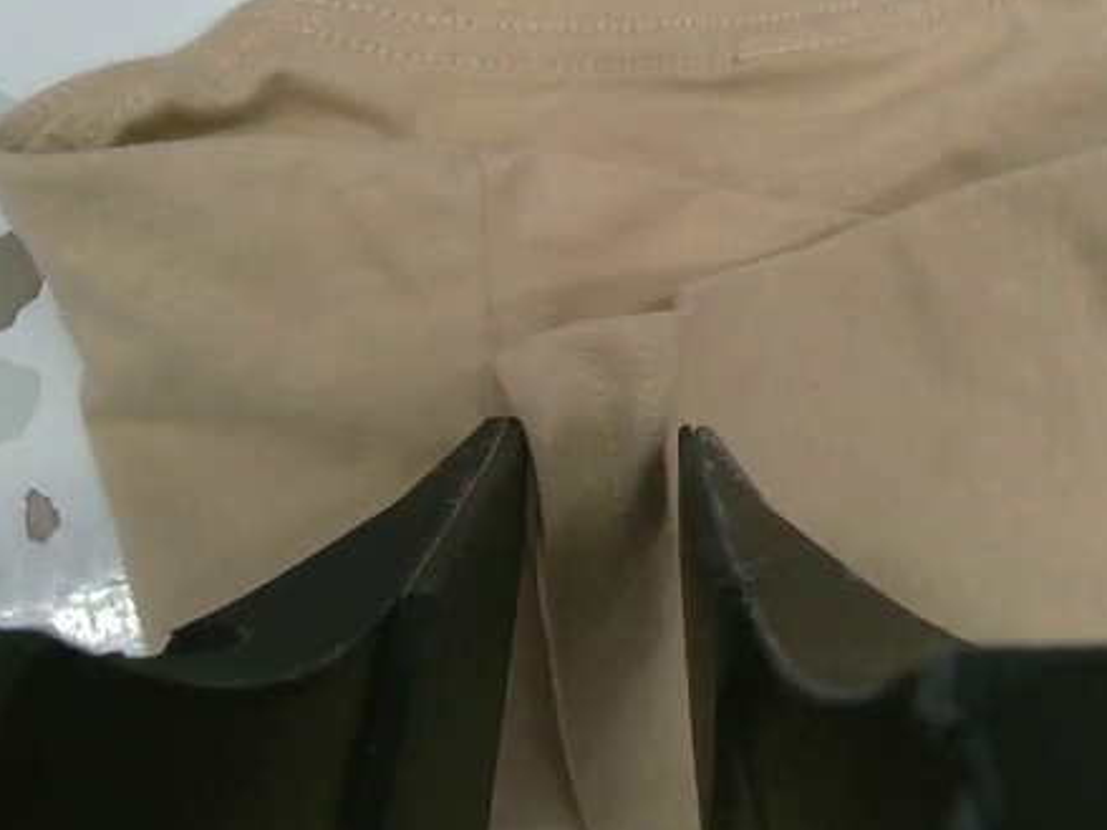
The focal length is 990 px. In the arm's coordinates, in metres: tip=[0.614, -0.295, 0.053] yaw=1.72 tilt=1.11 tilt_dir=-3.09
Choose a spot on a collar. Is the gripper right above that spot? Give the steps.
Collar: at (666, 11)
Where the gripper would land: (591, 451)
Offset right in the image ~ 0.015 m
Offset up in the image ~ 0.089 m
Image right, in the arm's axes = (cos(yaw), sin(yaw)) = (cos(1.72), sin(1.72)) = (-0.149, 0.989)
Image up, in the arm's axes = (-sin(yaw), cos(yaw)) = (-0.989, -0.149)
Move = offset right * image right + offset up * image up = 0.015 * (-0.149, 0.989) + 0.089 * (-0.989, -0.149) = (-0.090, 0.002) m
Target = tip + move = (0.614, -0.295) + (-0.090, 0.002) = (0.524, -0.293) m
Length of the move = sqrt((-0.090)**2 + 0.002**2) = 0.090 m
Lined up (within 0.02 m)? 0.090 >= 0.02, so no
